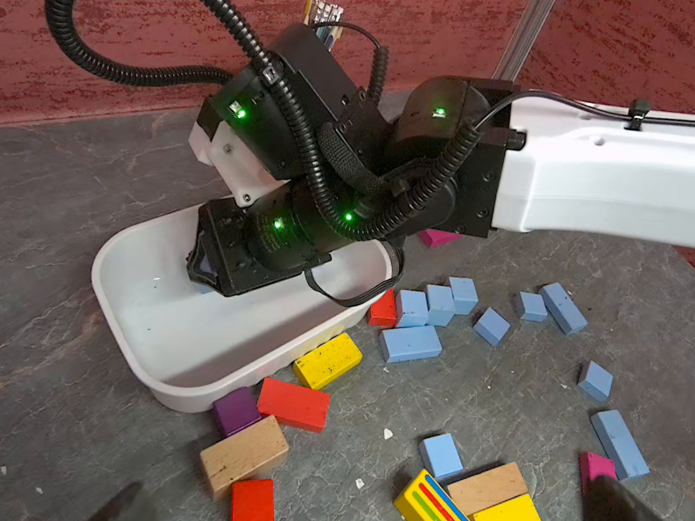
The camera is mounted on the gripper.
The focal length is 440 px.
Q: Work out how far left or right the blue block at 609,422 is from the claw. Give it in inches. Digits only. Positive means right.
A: 9.8
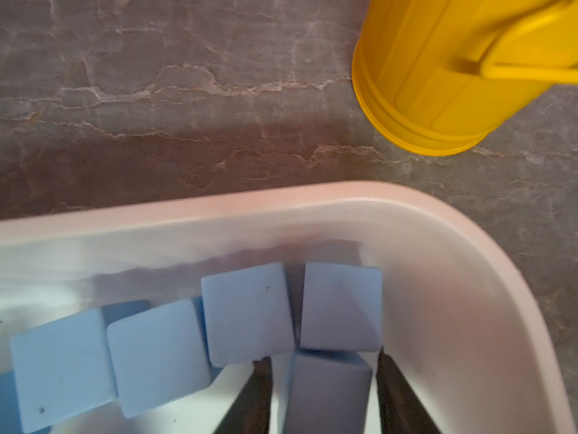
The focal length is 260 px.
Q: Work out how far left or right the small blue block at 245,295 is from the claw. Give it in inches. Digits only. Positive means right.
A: -1.1
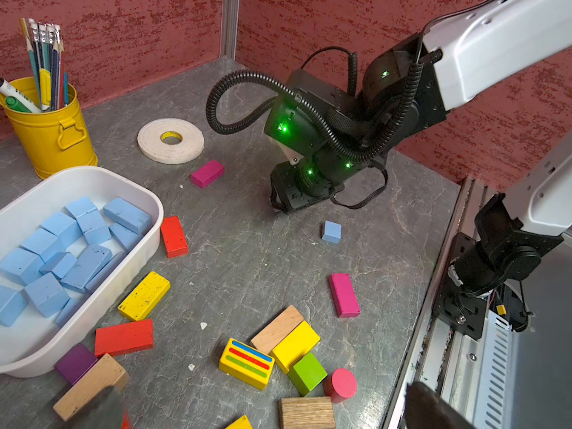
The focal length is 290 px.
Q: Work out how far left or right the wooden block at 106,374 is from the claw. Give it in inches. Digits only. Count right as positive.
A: -6.3
